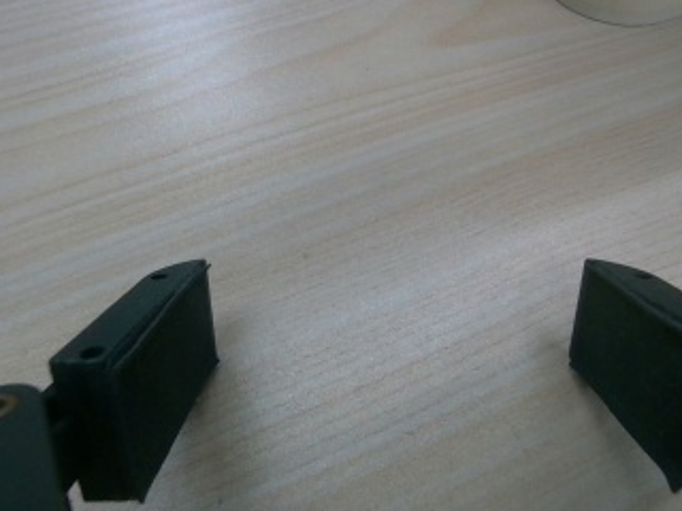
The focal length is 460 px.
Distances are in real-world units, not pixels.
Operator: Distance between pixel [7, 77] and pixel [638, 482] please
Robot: approximately 20.4 cm
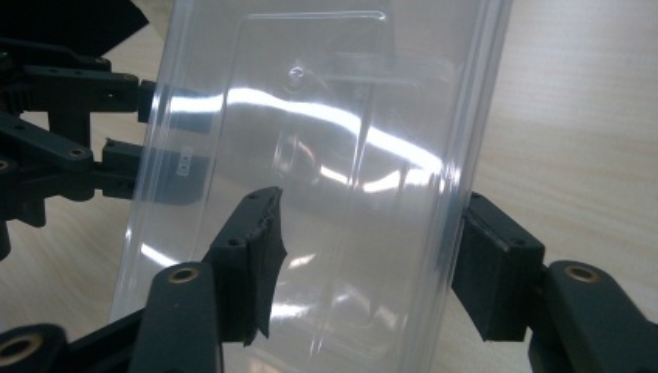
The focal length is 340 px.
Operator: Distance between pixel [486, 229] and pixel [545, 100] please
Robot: approximately 19.8 cm
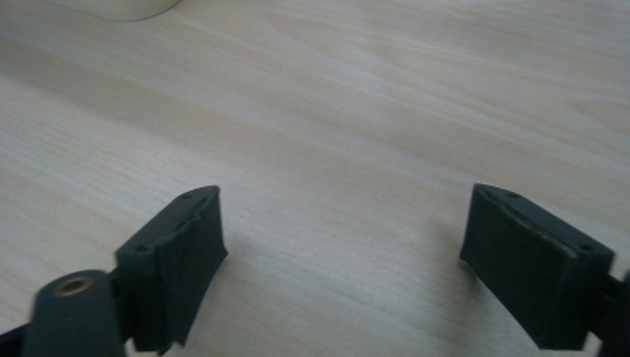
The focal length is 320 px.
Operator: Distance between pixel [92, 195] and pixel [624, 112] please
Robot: approximately 21.9 cm
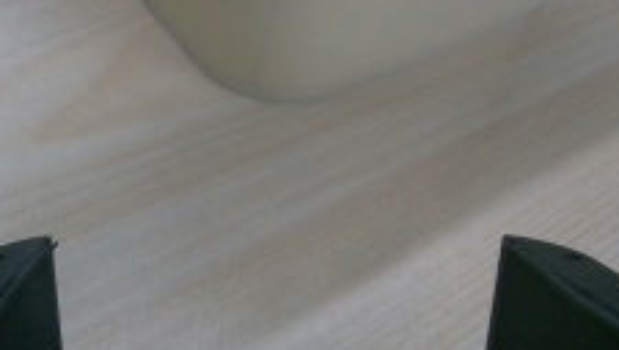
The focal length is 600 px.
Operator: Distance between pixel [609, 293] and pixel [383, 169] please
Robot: approximately 9.2 cm
